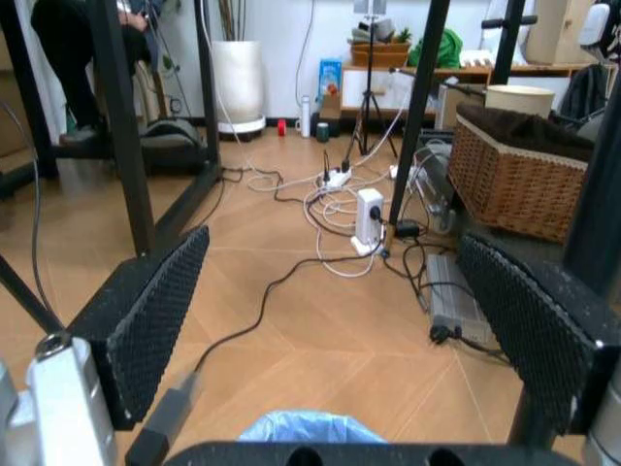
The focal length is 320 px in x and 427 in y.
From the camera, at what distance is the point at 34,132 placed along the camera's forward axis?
1583 millimetres

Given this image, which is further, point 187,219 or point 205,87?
point 205,87

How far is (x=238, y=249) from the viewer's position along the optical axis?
44.99 inches

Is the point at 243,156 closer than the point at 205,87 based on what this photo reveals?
No

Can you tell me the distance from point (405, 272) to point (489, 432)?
45.8 cm

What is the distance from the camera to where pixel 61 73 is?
144.5 cm

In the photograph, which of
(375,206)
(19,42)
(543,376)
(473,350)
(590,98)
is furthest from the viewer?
(590,98)

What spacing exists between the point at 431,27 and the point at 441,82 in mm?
1345

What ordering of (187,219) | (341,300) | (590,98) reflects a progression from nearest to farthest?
1. (341,300)
2. (187,219)
3. (590,98)

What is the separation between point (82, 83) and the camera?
59.16 inches

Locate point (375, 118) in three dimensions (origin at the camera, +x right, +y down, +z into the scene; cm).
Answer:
(48.3, -62.0, 226.1)

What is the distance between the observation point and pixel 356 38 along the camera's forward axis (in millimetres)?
2121

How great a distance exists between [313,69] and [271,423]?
7.801 ft

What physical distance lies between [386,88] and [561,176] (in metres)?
1.433

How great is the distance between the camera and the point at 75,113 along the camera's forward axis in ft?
5.055

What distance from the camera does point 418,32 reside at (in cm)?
232.8

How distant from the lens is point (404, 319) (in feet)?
2.815

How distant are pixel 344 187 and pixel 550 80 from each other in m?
1.714

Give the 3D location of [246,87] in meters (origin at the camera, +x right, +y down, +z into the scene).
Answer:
(-0.414, -0.733, 2.103)

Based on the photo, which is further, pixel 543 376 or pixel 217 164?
pixel 217 164

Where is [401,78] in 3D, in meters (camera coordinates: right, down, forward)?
(0.620, -0.785, 2.110)

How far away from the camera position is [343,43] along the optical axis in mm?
2362

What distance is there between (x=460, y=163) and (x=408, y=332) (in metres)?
0.570
